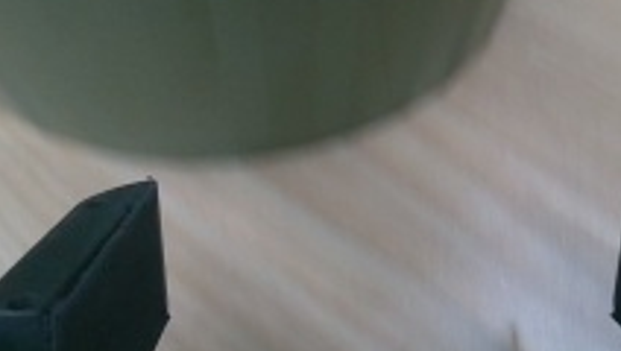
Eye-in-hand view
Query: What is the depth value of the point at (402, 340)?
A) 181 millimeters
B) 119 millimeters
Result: B
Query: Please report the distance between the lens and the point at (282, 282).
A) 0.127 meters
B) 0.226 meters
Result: A
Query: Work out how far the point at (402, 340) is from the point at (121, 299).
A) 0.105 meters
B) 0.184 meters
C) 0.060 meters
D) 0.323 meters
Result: C
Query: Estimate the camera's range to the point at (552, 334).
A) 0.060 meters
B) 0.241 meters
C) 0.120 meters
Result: C
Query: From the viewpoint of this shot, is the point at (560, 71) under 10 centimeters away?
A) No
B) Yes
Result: A
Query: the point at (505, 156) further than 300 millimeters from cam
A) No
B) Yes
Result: A
